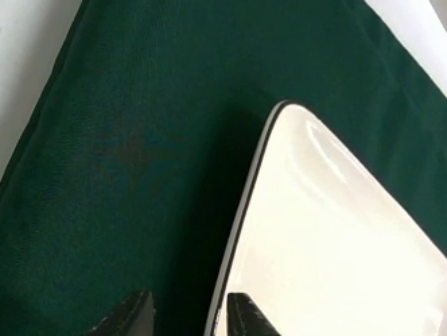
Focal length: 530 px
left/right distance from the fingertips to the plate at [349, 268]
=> Right: 3.4 inches
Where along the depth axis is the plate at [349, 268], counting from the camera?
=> 12.5 inches
